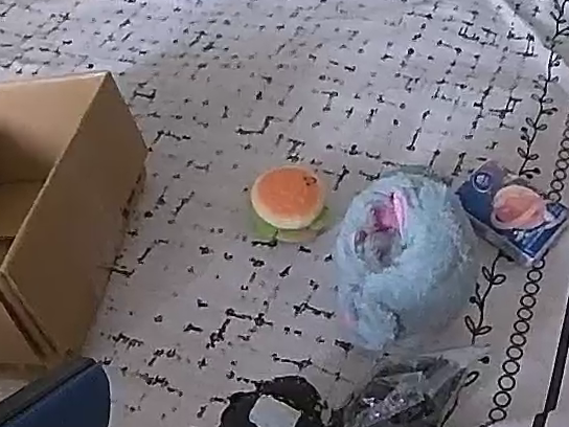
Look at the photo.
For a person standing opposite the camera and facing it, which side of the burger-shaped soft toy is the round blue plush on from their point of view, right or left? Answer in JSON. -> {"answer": "left"}
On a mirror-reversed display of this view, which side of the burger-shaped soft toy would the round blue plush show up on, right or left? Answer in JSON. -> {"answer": "left"}
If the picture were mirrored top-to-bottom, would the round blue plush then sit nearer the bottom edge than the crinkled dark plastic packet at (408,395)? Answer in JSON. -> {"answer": "yes"}
